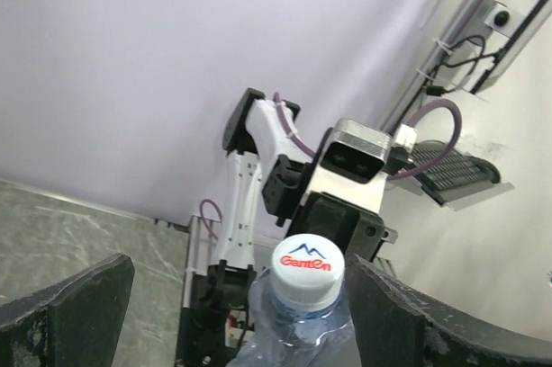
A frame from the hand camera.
- How far to the left or right of where the gripper is pointing is the bottle at x=297, y=299?
- 2.5 centimetres right.
- Work out how far the bottle at x=297, y=299 is from the camera's viewpoint.
- About 16.8 centimetres.
